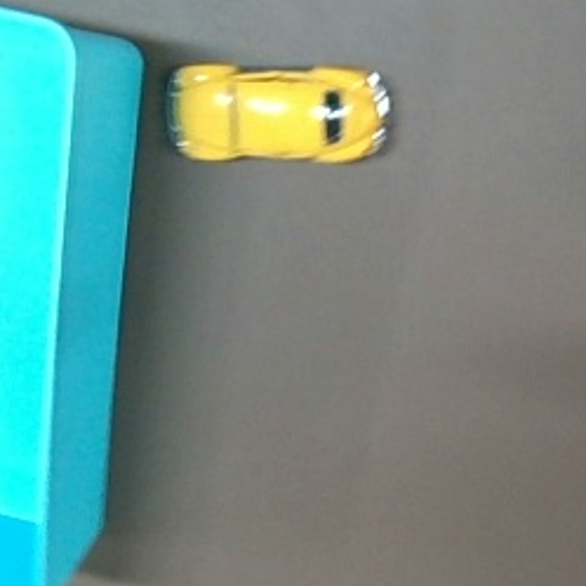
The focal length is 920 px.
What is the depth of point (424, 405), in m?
0.529
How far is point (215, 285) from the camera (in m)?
0.516
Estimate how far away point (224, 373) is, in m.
0.534
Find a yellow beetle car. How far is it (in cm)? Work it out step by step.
Position in the image: (323, 114)
Opposite edges: (167, 111), (386, 115)
Size in pixels = √((386 − 167)² + (115 − 111)²) = 219 px
True size ≈ 11.6 cm
Depth = focal length × true size ÷ size in pixels = 920 × 11.6 ÷ 219 = 48.7 cm
